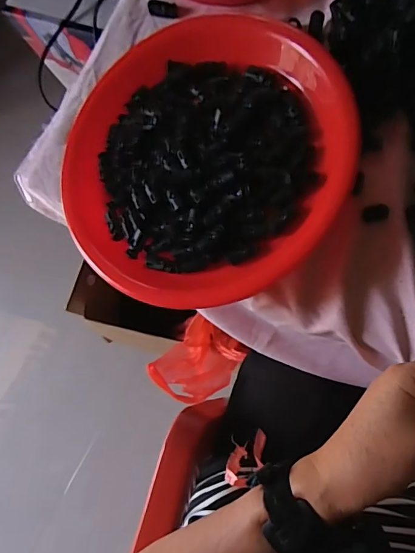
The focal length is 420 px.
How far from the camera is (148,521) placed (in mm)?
349

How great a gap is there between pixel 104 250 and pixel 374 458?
284mm

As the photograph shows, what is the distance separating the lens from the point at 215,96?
40.1 cm

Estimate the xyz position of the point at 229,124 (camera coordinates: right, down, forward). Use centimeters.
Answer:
(2.1, -12.5, 38.2)

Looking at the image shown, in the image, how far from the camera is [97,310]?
2.525ft

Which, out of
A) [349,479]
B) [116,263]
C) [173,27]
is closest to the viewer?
[349,479]

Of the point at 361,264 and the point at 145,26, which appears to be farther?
the point at 145,26

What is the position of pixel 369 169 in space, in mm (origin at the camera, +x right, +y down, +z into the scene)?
(145, -93, 378)

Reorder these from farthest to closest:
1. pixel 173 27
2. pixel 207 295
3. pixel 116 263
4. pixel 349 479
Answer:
pixel 173 27
pixel 116 263
pixel 207 295
pixel 349 479

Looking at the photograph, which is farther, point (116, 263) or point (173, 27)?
point (173, 27)

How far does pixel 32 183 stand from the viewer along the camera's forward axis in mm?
455

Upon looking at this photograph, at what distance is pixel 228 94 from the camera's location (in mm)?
399

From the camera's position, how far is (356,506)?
0.23 meters

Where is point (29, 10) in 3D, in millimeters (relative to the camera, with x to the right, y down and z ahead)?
(-243, -367, 715)

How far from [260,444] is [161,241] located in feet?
0.64

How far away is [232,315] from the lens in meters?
0.42

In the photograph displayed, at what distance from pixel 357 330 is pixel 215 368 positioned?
35.2 cm

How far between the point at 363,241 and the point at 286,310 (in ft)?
0.30

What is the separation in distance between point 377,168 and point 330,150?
0.174 ft

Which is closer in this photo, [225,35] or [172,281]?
[172,281]

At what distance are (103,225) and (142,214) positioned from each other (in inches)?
1.51

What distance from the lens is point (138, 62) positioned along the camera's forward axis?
0.43 metres

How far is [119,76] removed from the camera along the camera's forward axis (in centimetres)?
43.6
